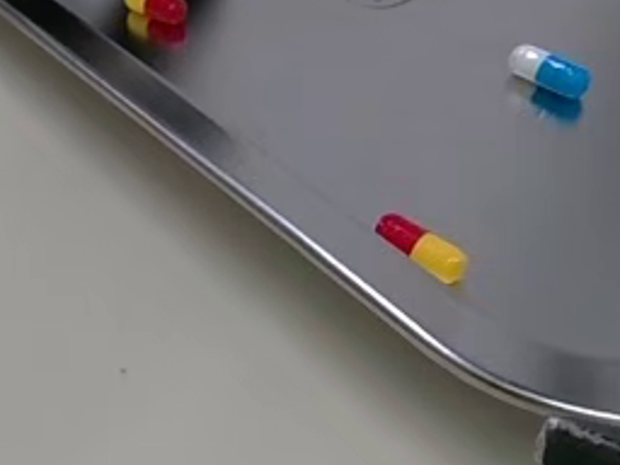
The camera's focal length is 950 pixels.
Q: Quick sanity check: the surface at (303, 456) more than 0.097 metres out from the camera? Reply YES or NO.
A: YES
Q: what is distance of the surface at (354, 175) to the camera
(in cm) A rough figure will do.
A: Maybe 22 centimetres.
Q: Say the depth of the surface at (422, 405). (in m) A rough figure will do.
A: About 0.17 metres.
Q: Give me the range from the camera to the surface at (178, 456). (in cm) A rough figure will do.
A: It's about 16 centimetres away.
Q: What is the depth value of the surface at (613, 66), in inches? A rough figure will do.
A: The depth is 10 inches.
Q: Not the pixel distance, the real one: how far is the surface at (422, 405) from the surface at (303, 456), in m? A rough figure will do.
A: ~0.02 metres
